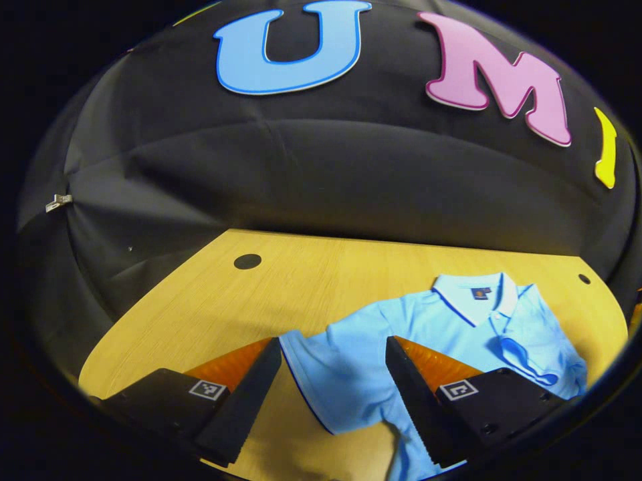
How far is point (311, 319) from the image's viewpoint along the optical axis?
26.9 centimetres

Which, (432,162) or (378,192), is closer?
(432,162)

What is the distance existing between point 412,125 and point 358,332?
0.339m

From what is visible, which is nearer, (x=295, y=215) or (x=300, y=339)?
(x=300, y=339)

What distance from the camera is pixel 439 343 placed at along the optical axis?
0.211 meters

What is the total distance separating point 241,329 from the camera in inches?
9.75

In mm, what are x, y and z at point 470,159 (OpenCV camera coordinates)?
(235, -150, 256)

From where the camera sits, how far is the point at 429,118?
24.3 cm

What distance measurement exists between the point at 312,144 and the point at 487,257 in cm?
42.6

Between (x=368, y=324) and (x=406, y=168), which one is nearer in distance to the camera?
(x=368, y=324)

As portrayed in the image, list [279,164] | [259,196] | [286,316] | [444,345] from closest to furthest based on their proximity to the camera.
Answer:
1. [444,345]
2. [286,316]
3. [279,164]
4. [259,196]

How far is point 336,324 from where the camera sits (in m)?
0.253

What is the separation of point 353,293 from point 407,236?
0.570 feet

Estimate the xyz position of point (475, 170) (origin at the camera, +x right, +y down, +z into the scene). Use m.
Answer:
(0.249, -0.133, 0.265)

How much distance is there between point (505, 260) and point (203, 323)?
575 millimetres

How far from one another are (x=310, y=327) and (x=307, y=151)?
296mm

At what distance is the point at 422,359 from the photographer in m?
0.100

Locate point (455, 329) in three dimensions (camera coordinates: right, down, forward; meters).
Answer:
(0.179, 0.137, 0.223)

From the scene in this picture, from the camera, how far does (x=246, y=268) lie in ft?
1.213

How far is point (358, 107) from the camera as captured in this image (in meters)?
0.261

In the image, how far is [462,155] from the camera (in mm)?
258

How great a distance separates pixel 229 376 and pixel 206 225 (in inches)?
17.93

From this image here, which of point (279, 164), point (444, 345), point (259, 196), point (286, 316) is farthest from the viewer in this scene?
point (259, 196)
